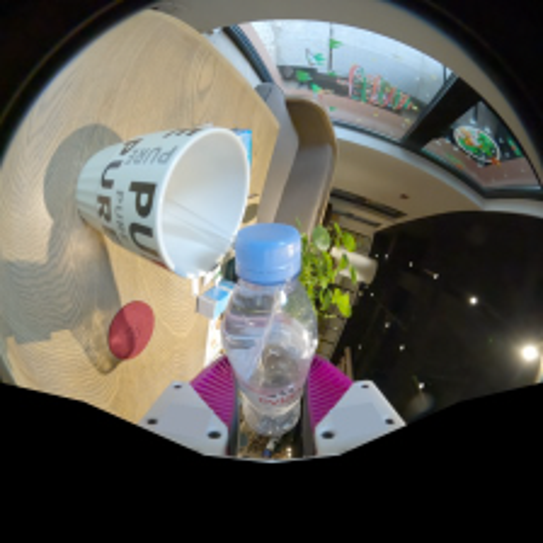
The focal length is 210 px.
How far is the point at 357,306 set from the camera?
5.74m

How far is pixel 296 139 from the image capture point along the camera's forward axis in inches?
46.05

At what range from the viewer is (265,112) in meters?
0.37

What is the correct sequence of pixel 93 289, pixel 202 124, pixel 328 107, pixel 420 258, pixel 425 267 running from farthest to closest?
pixel 420 258 → pixel 425 267 → pixel 328 107 → pixel 202 124 → pixel 93 289

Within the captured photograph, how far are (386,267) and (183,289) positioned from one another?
17.624ft

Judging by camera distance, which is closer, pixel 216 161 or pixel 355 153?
pixel 216 161

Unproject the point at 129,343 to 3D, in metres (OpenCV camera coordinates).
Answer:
(-0.194, 0.098, 0.225)

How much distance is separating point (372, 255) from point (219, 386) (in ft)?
20.45

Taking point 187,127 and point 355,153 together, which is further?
point 355,153

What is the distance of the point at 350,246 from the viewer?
1.540 feet

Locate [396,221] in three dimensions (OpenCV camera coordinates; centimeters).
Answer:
(289.0, -113.6, 426.1)

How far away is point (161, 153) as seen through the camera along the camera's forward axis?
71 millimetres

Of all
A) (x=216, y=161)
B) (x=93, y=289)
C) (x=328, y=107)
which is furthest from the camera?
(x=328, y=107)

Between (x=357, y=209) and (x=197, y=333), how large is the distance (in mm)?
4943

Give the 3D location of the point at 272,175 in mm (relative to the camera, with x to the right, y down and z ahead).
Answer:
(-1, -495, 1033)

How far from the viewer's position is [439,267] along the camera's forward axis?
2.51m

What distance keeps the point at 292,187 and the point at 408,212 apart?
268.3 centimetres

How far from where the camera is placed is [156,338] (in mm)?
289

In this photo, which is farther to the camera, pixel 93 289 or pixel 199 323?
pixel 199 323

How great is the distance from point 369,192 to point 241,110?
3032mm

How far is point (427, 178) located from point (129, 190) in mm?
2044

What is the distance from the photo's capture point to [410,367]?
2513mm

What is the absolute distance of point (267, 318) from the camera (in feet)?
0.30
